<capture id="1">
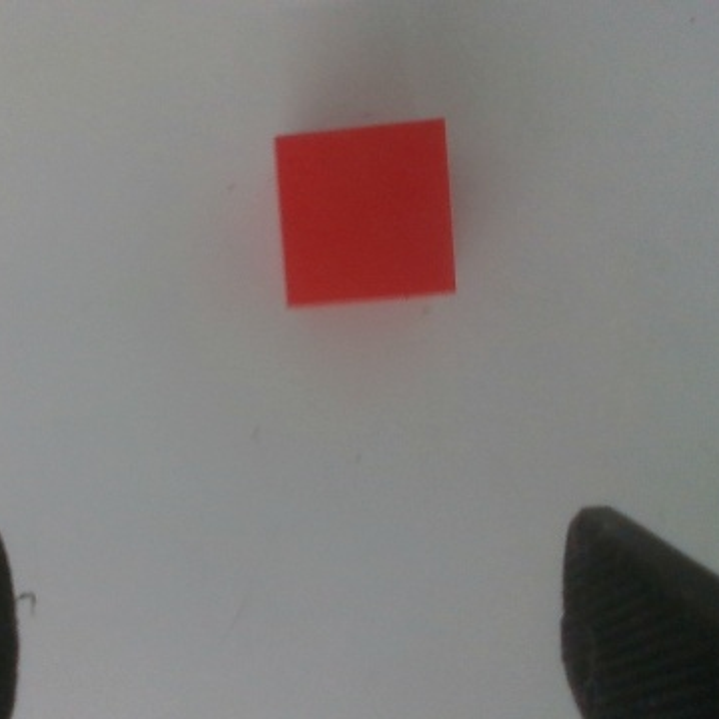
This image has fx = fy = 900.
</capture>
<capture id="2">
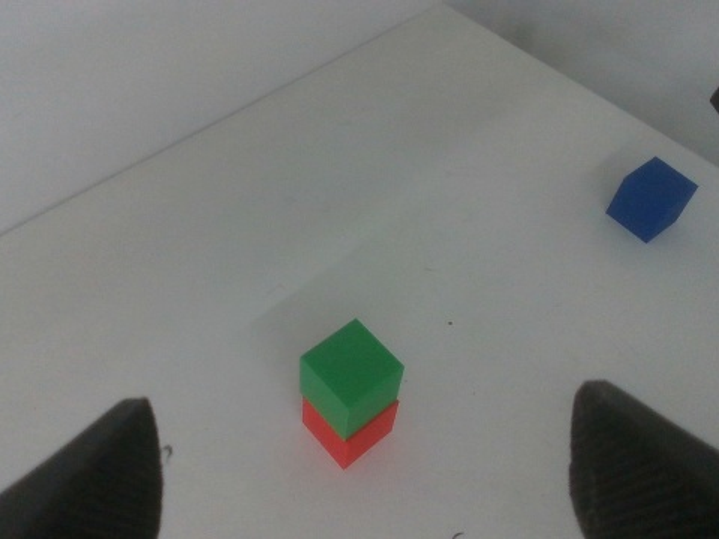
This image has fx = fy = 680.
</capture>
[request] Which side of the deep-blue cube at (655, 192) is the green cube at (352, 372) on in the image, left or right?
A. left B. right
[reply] A
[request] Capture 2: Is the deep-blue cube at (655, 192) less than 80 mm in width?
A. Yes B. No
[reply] A
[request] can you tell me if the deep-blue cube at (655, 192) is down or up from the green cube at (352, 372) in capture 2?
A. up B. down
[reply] A
